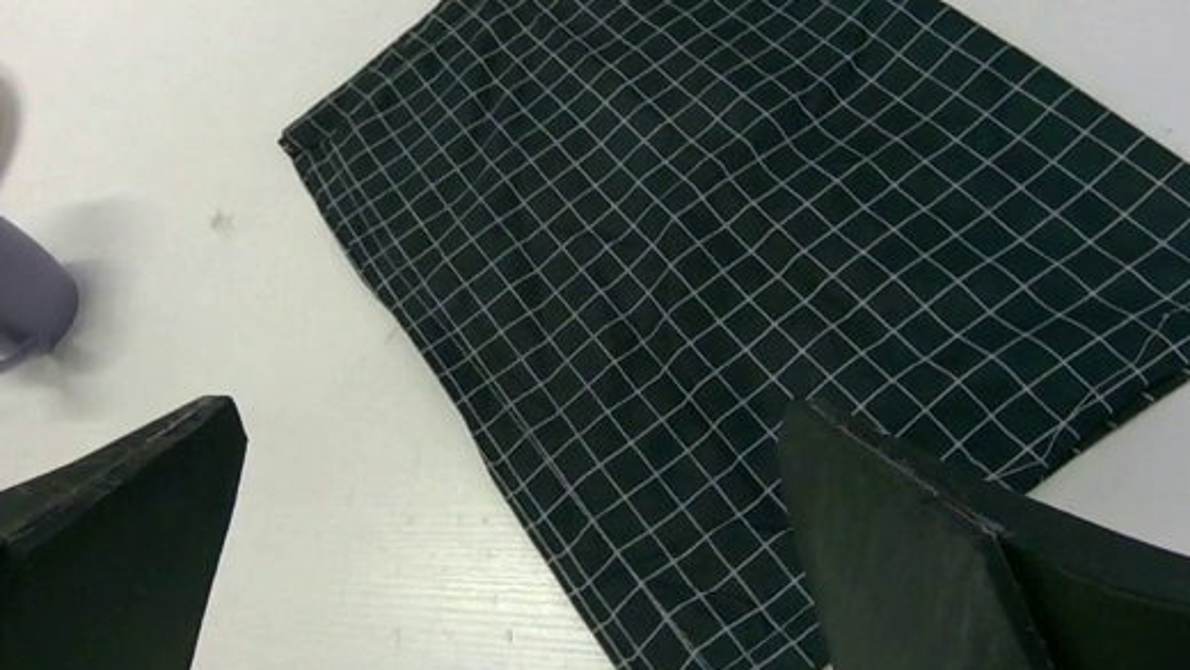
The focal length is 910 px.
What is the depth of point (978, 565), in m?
0.084
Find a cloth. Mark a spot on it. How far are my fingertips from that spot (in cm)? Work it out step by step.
Where the fingertips would meet: pixel (505, 415), depth ~ 14.9 cm
Cloth: pixel (687, 172), depth ~ 43.2 cm
Ahead = object depth - fingertip depth = 43.2 - 14.9 = 28.3 cm
Right of the fingertips ~ 8.7 cm
Down from the fingertips ~ -7.7 cm
Total distance = sqrt(ahead**2 + right**2 + down**2) = sqrt(28.3**2 + 8.7**2 + (-7.7)**2) = 30.6 cm
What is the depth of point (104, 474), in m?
0.106
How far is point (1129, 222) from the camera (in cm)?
35.2
